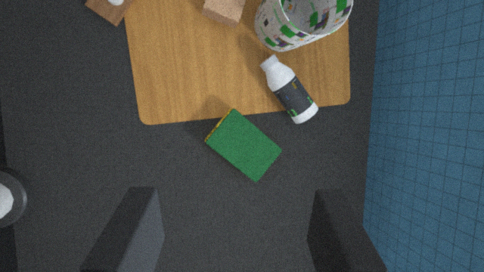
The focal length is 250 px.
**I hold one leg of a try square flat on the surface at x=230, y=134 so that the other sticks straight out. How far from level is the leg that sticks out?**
90 degrees

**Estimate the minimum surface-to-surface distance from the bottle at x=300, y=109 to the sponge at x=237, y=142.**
0.052 m

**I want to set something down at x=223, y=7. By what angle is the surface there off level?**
0 degrees

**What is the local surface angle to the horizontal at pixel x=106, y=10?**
0 degrees

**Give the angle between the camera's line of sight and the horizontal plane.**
76 degrees

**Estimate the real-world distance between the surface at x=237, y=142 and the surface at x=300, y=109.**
0.120 m

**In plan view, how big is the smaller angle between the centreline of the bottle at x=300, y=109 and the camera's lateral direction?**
51 degrees

